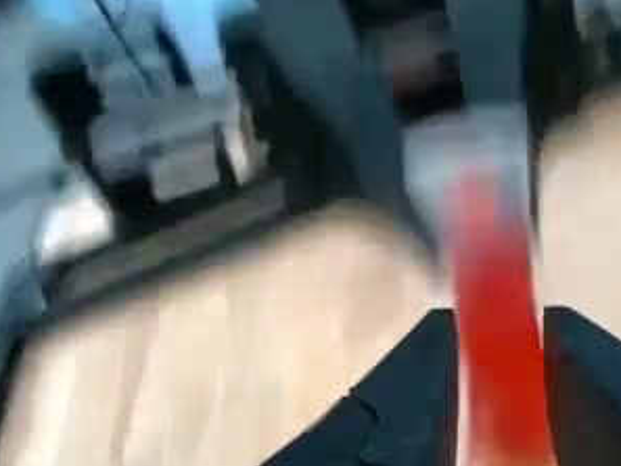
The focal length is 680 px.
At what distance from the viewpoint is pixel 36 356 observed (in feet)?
2.061

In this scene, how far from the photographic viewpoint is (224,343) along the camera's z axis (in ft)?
1.711

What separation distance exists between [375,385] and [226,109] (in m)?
0.115

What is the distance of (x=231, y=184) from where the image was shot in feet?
0.660

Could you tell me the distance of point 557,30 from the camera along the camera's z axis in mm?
154

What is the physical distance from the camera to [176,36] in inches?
7.15

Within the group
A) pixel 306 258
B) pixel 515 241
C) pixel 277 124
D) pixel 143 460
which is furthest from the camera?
pixel 306 258

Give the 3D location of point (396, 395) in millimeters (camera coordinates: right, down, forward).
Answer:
(10, 18, 75)

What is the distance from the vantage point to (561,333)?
9.1cm

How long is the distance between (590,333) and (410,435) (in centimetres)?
3.8

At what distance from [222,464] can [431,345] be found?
0.396 m

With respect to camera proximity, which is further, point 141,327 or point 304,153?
point 141,327

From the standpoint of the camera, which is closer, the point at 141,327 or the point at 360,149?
the point at 360,149

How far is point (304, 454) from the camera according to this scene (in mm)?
64

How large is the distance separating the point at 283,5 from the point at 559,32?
65 millimetres

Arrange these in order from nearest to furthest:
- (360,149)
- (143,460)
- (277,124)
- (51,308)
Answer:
(360,149) → (277,124) → (143,460) → (51,308)

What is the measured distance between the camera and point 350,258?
51.1 cm

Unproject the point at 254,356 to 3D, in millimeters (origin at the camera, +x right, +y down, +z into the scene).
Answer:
(-38, 88, 499)

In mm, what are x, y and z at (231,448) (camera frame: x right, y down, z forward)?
(-49, 140, 459)

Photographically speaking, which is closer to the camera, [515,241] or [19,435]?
[515,241]

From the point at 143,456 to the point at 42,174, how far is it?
2.512m

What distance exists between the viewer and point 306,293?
1.676ft

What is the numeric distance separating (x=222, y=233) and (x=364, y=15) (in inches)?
16.59
